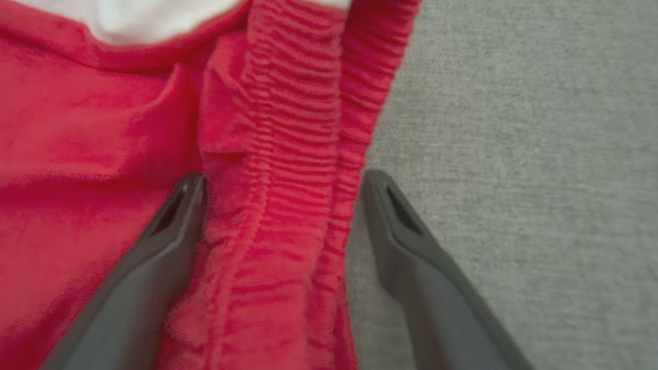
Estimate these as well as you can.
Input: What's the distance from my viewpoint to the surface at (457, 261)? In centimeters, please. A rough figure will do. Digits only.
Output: 10
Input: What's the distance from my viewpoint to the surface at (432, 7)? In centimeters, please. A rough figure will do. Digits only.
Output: 14
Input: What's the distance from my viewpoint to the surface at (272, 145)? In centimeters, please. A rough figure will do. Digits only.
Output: 8
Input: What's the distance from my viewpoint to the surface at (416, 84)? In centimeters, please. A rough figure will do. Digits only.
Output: 12
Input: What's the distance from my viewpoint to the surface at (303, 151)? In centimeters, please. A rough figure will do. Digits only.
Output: 8
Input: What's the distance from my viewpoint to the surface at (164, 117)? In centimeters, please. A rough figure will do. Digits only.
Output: 9
